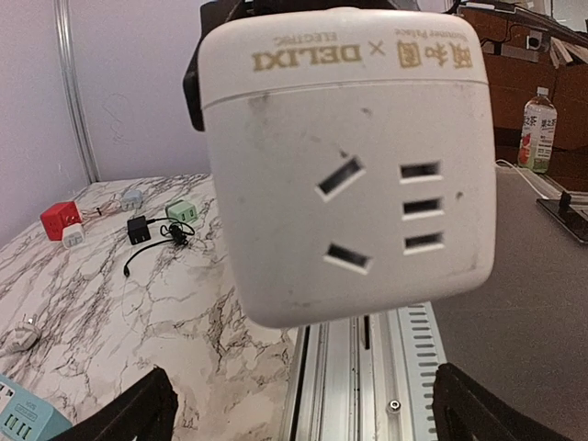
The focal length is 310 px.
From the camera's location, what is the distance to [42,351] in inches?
10.11

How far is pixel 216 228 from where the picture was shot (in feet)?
1.600

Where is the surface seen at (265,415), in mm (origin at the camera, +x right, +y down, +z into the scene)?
(-27, 149, 213)

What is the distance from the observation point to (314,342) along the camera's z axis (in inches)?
10.98

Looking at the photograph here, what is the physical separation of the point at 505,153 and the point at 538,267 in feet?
5.488

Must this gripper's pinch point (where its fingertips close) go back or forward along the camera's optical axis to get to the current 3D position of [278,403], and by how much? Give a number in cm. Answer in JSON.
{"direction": "forward", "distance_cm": 13.0}

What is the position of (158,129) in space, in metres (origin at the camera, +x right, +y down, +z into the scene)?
(-0.377, -0.261, 0.746)

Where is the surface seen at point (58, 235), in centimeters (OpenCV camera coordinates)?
(-47.6, 1.7, 48.6)

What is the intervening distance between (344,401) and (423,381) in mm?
70

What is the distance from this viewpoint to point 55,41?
0.598 meters

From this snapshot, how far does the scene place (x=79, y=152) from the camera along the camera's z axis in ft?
2.535

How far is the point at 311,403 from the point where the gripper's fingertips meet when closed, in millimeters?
155

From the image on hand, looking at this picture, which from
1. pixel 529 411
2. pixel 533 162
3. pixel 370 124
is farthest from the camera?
pixel 533 162

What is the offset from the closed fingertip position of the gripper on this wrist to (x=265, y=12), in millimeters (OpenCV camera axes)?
(-15, -139, 11)

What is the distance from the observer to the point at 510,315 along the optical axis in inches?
10.71

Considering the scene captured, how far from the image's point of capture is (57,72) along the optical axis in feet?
2.082

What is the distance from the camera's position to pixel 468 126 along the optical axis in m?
0.047

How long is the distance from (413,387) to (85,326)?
0.359 m

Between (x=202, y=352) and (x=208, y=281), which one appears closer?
(x=202, y=352)

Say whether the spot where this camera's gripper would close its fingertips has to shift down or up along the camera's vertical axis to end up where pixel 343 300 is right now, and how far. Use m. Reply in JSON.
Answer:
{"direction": "up", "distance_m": 0.040}

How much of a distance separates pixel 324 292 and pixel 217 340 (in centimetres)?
26.8

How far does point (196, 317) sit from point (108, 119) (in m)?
0.737

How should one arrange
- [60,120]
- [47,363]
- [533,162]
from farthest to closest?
[60,120]
[533,162]
[47,363]

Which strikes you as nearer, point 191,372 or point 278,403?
point 278,403

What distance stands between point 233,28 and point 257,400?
0.254 meters

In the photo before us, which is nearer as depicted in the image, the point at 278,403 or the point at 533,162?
the point at 278,403

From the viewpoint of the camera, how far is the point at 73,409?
0.202 m
